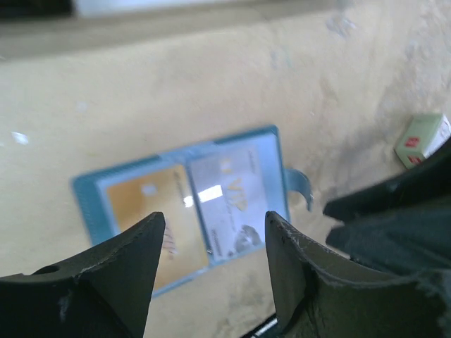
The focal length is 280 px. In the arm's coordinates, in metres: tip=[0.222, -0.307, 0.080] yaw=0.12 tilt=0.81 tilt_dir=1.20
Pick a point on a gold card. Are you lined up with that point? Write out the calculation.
Gold card: at (163, 190)
Where the gripper would land if lowered vertically: (181, 195)
Offset right in the picture: about -0.013 m
Offset up in the picture: about 0.005 m
Picture right, in the arm's axes = (cos(yaw), sin(yaw)) = (cos(0.12), sin(0.12)) = (0.993, 0.120)
Picture up, in the arm's axes = (-sin(yaw), cos(yaw)) = (-0.120, 0.993)
Move = offset right * picture right + offset up * picture up = -0.013 * (0.993, 0.120) + 0.005 * (-0.120, 0.993) = (-0.014, 0.003) m
Goal = tip + move = (0.222, -0.307) + (-0.014, 0.003) = (0.208, -0.304) m
Length of the move = sqrt((-0.014)^2 + 0.003^2) = 0.014 m
Lined up (within 0.02 m)? 0.014 < 0.02, so yes
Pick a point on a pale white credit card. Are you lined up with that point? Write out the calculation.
Pale white credit card: at (229, 188)
Where the gripper would land if lowered vertically: (181, 195)
Offset right in the picture: about 0.039 m
Offset up in the picture: about 0.002 m
Picture right, in the arm's axes = (cos(yaw), sin(yaw)) = (cos(0.12), sin(0.12)) = (0.993, 0.120)
Picture up, in the arm's axes = (-sin(yaw), cos(yaw)) = (-0.120, 0.993)
Move = offset right * picture right + offset up * picture up = 0.039 * (0.993, 0.120) + 0.002 * (-0.120, 0.993) = (0.038, 0.007) m
Goal = tip + move = (0.222, -0.307) + (0.038, 0.007) = (0.260, -0.300) m
Length of the move = sqrt(0.038^2 + 0.007^2) = 0.039 m
Lined up (within 0.02 m)? 0.039 >= 0.02, so no
